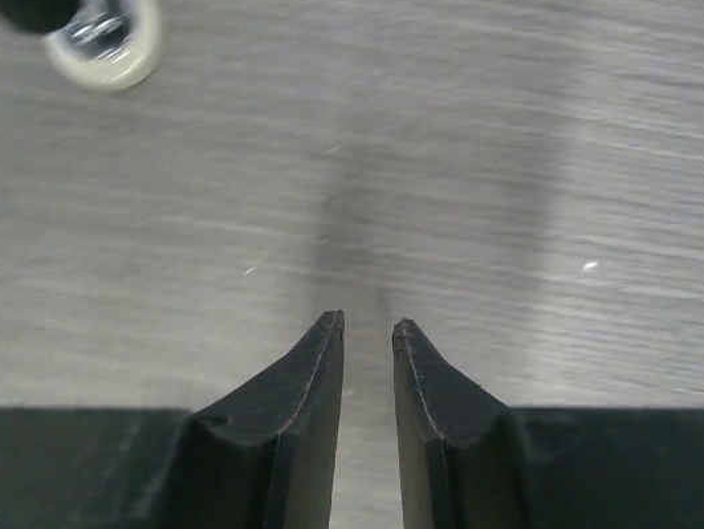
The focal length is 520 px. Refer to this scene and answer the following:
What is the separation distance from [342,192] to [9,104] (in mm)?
116

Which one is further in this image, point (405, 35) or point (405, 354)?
point (405, 35)

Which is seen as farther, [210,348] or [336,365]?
[210,348]

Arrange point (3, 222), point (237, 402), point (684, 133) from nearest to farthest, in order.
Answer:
point (237, 402), point (684, 133), point (3, 222)

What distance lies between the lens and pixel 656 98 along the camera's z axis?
0.529 ft

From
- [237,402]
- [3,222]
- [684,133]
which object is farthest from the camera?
[3,222]

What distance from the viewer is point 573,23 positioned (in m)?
0.161

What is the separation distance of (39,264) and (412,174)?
132 mm

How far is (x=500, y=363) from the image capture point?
6.80 inches

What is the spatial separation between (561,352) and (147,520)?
16.2 centimetres

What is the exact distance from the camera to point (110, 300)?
18.2 cm

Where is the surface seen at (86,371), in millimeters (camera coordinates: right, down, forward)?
(-93, 38, 185)

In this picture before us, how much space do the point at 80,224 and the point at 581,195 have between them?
168 millimetres

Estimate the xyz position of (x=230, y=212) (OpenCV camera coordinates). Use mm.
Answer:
(-41, -17, 176)

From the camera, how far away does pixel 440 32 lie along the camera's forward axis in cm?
16.5

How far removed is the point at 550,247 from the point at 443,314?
0.042 m

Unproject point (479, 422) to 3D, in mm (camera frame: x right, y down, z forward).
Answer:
(18, 23, 74)

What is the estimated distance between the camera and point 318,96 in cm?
17.0

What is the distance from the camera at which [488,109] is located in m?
0.166

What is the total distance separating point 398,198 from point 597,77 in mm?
75

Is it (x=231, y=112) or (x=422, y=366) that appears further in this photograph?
(x=231, y=112)

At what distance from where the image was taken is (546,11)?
0.162 meters

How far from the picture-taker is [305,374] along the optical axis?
9.8 centimetres
